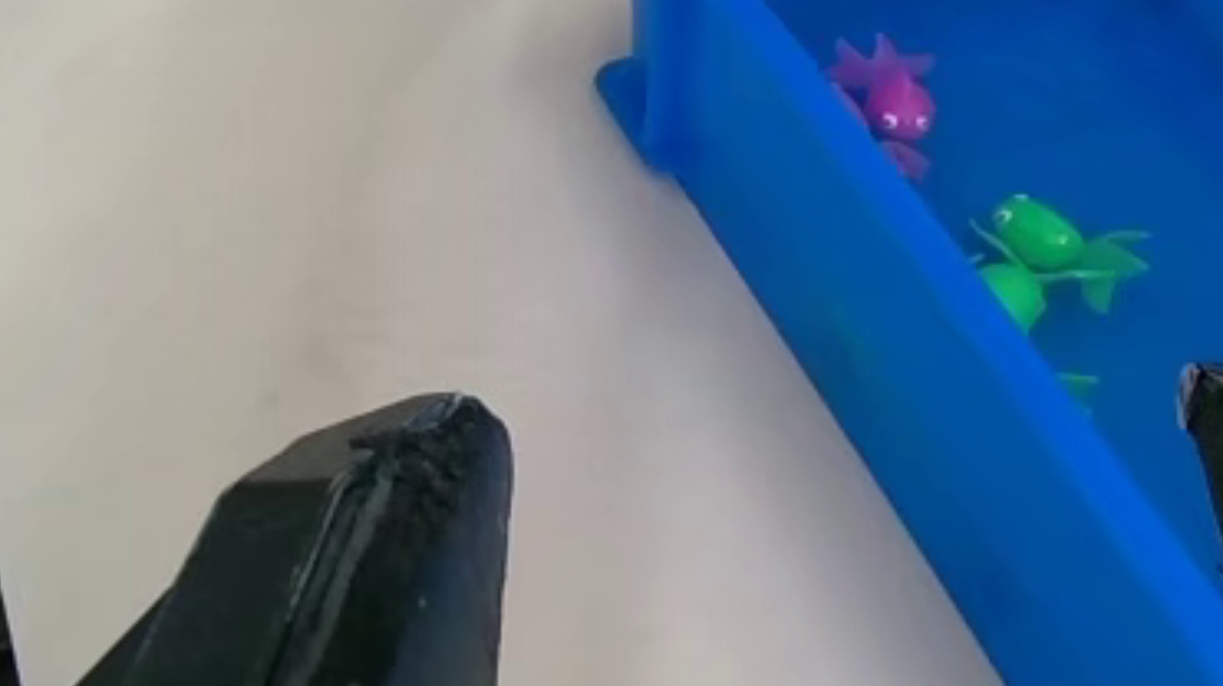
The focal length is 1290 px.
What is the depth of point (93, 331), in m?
0.315
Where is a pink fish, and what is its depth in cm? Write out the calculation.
Position in the image: (885, 77)
Edges: (835, 64), (932, 107)
Size in the image = √((932 - 835)² + (107 - 64)²) = 106 px
Real size ≈ 2.9 cm
Distance = focal length × real size / size in the image = 1290 × 2.9 / 106 = 35.3 cm
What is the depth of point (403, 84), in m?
0.378
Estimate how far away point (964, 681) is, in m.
0.283
